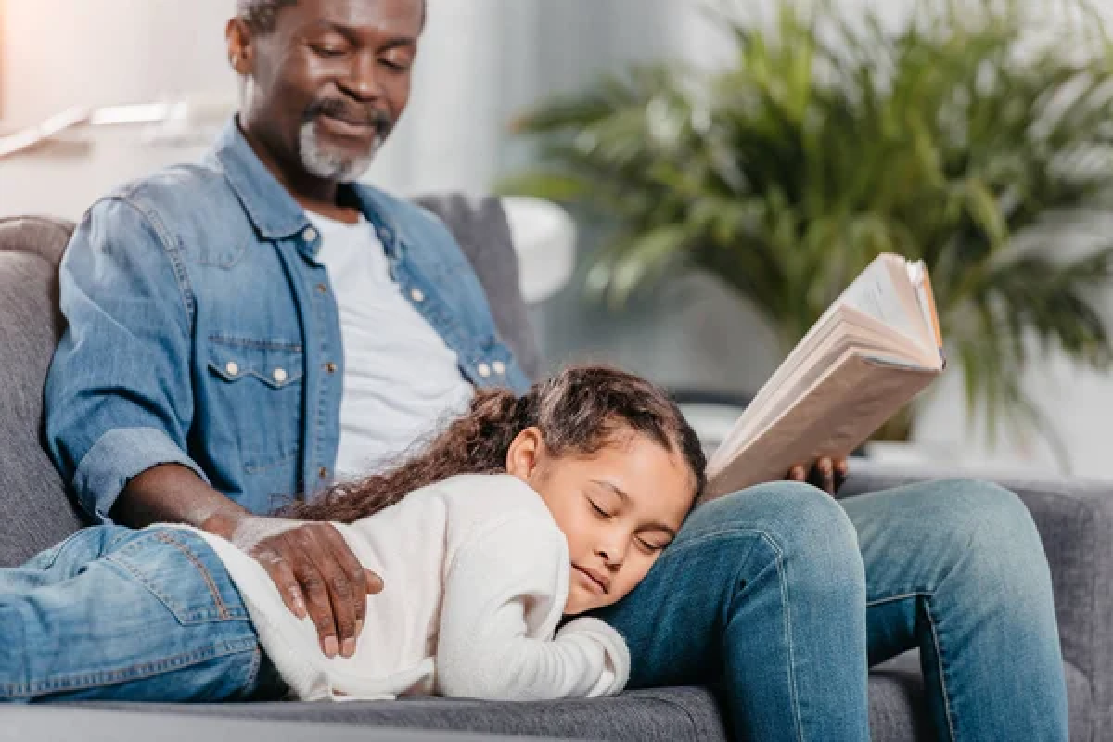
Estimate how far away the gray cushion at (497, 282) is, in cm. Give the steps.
Opposite edges: (423, 196), (537, 378)
Real size ≈ 19.8 cm
Size in pixels = √((537 - 423)² + (378 - 196)²) = 215 px
Focal length ≈ 2890 px
Depth = focal length · real size / size in pixels = 2890 · 19.8 / 215 = 266.1 cm
